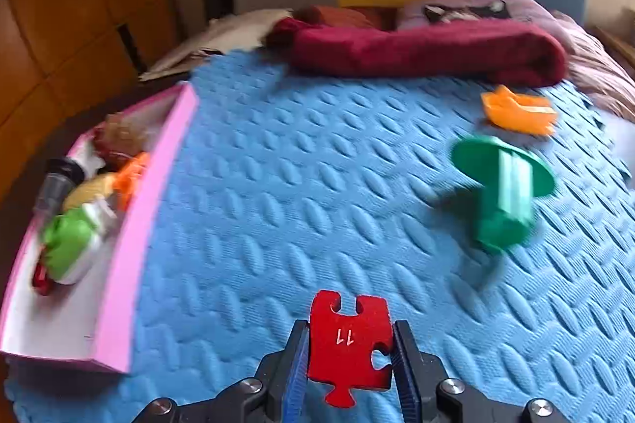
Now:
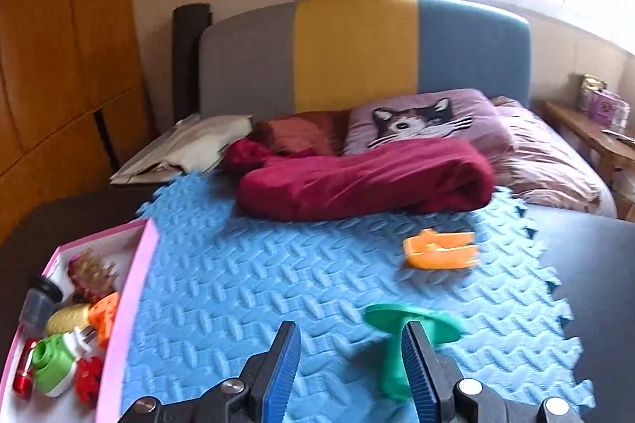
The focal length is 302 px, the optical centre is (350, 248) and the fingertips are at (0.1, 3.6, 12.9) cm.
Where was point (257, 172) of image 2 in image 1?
[312, 31]
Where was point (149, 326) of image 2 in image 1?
[184, 181]
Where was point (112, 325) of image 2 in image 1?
[140, 183]
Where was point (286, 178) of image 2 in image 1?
[344, 37]
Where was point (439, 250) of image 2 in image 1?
[518, 108]
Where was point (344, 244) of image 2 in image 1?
[412, 98]
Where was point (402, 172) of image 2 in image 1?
[473, 37]
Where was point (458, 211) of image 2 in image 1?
[527, 86]
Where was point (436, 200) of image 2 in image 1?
[507, 71]
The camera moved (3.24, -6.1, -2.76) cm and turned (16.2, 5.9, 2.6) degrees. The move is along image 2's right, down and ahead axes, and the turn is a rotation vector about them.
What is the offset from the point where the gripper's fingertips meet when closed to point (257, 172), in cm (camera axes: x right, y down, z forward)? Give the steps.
Same point in image 1: (312, 31)
Lens distortion: too large to triangulate
Depth ~ 33.8 cm
Right of the camera ~ -11.0 cm
Down from the camera ~ -9.0 cm
Offset = (right, down, depth) - fingertips = (-11.0, -9.0, 33.8) - (0.1, 3.6, 12.9) = (-11.1, -12.6, 20.9) cm
If I closed now, would that point be between the fingertips? no
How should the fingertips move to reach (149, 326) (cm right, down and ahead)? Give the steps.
Same point in image 1: (184, 181)
Lens distortion: too large to triangulate
Depth ~ 23.3 cm
Right of the camera ~ -19.1 cm
Down from the camera ~ 7.4 cm
Offset = (right, down, depth) - fingertips = (-19.1, 7.4, 23.3) - (0.1, 3.6, 12.9) = (-19.2, 3.8, 10.4) cm
If I closed now, would that point be between the fingertips? no
